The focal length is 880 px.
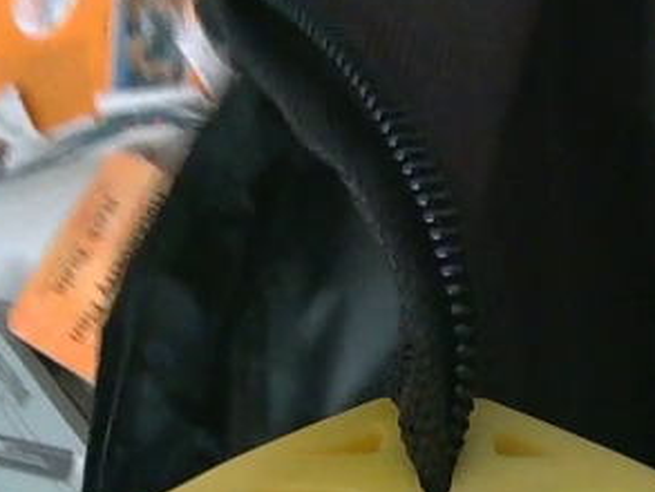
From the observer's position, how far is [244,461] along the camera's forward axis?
0.262 ft

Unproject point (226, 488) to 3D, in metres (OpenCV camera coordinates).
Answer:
(-0.008, 0.019, 0.076)

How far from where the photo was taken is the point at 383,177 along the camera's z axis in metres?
0.08

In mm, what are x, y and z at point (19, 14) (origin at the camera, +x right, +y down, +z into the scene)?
(-189, -143, 550)

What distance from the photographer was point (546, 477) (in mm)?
75

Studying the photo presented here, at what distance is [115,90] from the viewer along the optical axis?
494mm

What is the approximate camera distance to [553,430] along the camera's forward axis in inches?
3.24

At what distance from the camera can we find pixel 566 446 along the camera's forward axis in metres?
0.08

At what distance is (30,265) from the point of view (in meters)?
0.51

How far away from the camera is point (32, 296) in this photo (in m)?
0.47

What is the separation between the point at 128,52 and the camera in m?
0.50
